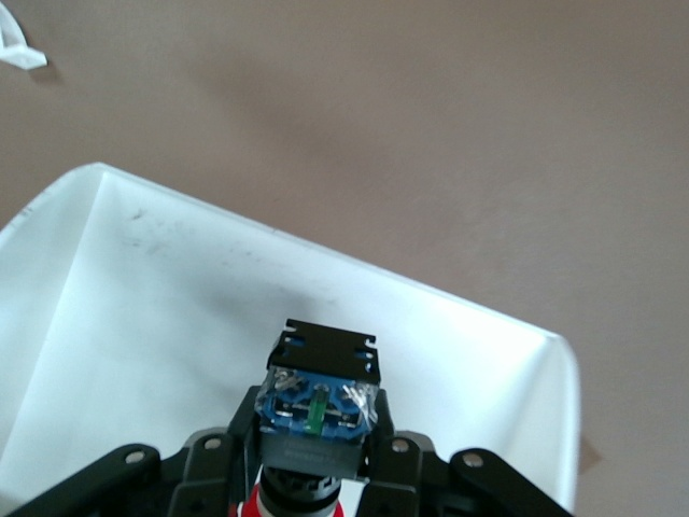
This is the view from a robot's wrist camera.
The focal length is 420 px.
Give the depth of the point at (617,25) relative to the camera.
0.330 metres
Can you tell how far the red button at (317,415) is from the camera?
0.130 metres
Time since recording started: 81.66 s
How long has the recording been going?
81.66 s
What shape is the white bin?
It looks roughly rectangular with rounded corners.
What's the distance from my viewpoint to the point at (504,70)?
0.337 metres
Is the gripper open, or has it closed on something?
Closed on an object
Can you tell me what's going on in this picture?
A black robot gripper is holding a part with a black top, a clear and blue middle and some red at the bottom, over a white plastic bin on a brownish surface.
